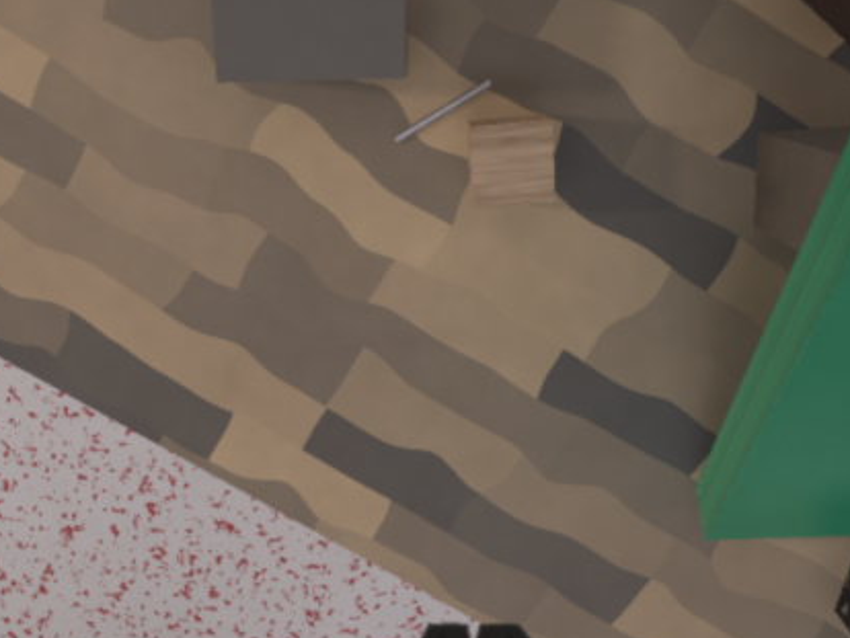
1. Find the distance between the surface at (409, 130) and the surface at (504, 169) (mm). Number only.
48
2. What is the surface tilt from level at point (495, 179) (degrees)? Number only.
0
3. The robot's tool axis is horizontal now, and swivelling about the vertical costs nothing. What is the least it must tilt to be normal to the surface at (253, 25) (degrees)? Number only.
90
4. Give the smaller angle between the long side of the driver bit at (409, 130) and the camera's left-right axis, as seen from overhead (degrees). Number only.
30
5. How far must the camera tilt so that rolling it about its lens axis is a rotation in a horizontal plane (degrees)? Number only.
15
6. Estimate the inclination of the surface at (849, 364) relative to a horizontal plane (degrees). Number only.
41
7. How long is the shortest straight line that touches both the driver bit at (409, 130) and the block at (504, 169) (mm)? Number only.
7
